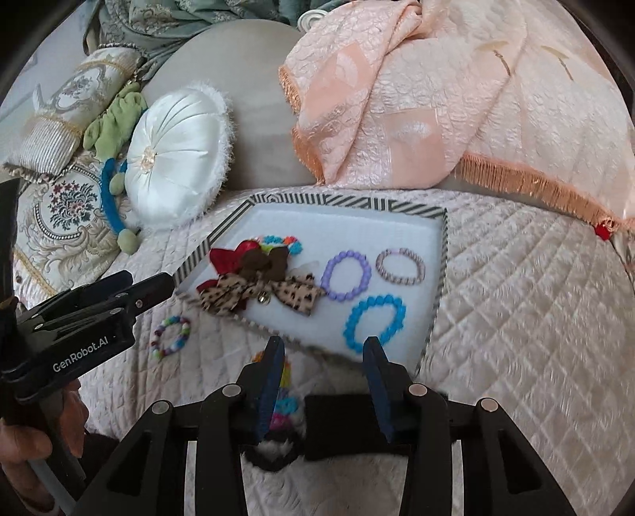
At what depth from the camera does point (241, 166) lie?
0.545m

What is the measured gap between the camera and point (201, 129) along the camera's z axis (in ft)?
1.299

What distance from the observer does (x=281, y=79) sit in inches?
14.55

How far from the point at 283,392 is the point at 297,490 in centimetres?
9.2

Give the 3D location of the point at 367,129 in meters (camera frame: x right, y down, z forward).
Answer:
(0.086, -0.273, 0.374)

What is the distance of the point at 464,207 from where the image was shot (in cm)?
34.0

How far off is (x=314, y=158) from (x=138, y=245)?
19.23 inches

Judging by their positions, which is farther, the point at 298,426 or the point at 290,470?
the point at 298,426

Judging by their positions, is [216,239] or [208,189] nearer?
[216,239]

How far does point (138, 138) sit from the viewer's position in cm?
42.5

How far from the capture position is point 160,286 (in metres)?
0.139

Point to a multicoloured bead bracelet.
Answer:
[171, 336]

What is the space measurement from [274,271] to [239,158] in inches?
16.48

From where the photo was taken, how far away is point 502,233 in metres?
0.282

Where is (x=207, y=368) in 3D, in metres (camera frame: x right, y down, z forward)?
(-0.122, 0.095, 0.236)

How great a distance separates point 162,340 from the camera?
278 millimetres

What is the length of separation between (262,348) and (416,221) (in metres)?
0.257

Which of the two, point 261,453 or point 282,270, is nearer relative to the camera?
point 261,453
